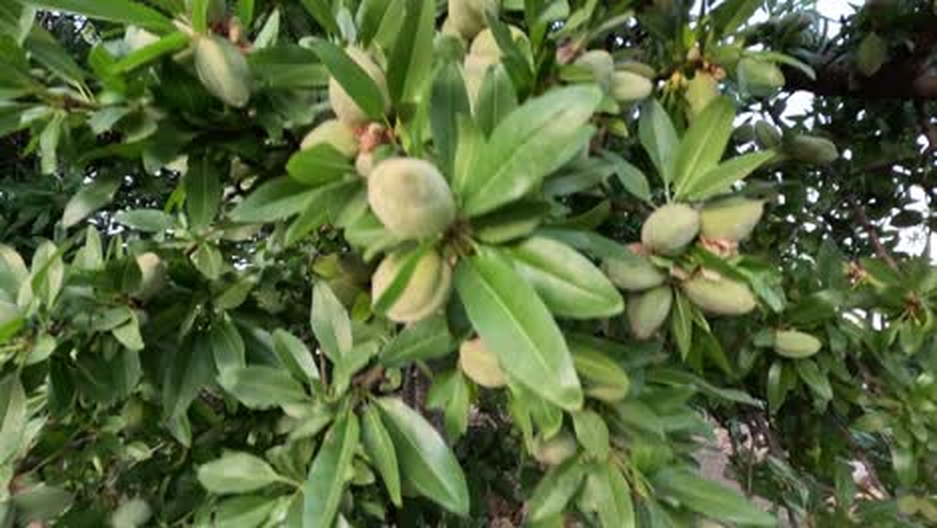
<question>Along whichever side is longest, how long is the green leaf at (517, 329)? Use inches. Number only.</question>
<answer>2.6</answer>
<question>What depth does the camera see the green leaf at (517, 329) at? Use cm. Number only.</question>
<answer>43.0</answer>
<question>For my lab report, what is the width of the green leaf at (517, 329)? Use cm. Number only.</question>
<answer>2.4</answer>
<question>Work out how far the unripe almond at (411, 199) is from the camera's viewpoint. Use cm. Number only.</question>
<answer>43.7</answer>
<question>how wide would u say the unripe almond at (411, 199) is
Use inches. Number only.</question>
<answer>1.1</answer>
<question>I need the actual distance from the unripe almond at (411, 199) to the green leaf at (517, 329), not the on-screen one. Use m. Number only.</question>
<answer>0.061</answer>
